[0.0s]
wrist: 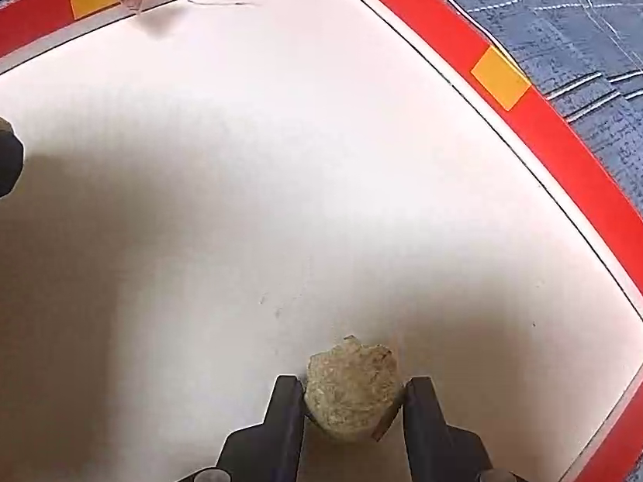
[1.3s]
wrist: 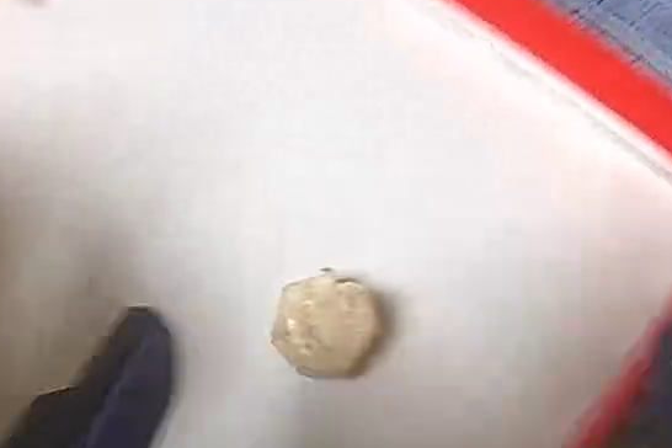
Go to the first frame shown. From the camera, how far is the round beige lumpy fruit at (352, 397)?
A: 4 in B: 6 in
A
